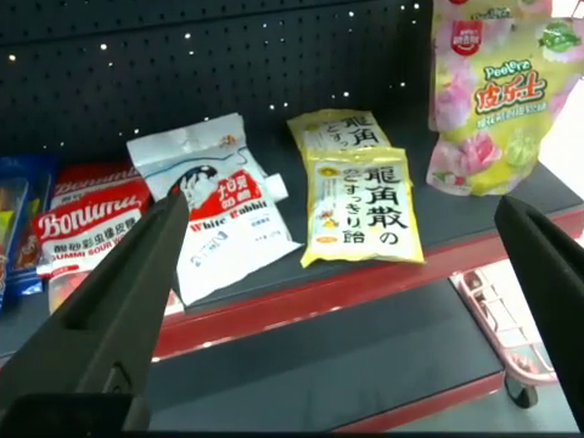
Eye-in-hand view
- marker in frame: no
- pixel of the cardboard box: no cardboard box visible
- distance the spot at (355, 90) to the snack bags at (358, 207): 24.3 cm
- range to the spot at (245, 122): 59.8 cm
